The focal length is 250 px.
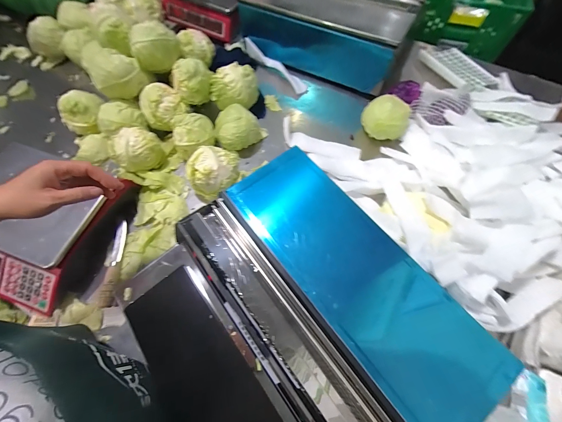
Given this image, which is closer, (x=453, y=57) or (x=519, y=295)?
(x=519, y=295)

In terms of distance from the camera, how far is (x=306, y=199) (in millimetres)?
478

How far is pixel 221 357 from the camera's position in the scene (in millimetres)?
440

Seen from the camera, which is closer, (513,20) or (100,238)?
(100,238)

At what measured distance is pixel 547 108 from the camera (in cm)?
65.7

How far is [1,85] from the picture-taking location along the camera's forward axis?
0.82 m

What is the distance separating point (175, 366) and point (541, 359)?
26.42 inches

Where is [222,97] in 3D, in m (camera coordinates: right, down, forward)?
(-0.156, -0.306, 0.677)

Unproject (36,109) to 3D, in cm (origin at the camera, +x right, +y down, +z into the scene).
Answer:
(-73.4, -30.5, 75.6)

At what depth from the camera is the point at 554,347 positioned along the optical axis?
458 millimetres

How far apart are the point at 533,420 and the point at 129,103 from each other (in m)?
1.05

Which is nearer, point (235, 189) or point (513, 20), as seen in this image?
point (235, 189)

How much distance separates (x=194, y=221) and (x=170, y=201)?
232 millimetres

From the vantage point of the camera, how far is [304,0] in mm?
735

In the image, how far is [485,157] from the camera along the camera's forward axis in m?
0.53

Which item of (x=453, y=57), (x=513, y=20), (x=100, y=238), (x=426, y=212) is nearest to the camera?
(x=426, y=212)

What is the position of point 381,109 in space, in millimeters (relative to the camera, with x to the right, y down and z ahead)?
(256, -257, 641)

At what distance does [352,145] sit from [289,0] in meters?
0.44

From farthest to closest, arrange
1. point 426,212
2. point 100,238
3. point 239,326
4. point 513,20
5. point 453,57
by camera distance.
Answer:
point 513,20, point 453,57, point 100,238, point 426,212, point 239,326

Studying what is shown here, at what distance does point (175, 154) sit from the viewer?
0.71 m

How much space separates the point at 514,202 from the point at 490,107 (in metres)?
0.39

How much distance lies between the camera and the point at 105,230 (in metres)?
0.62

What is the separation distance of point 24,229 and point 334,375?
2.087 ft
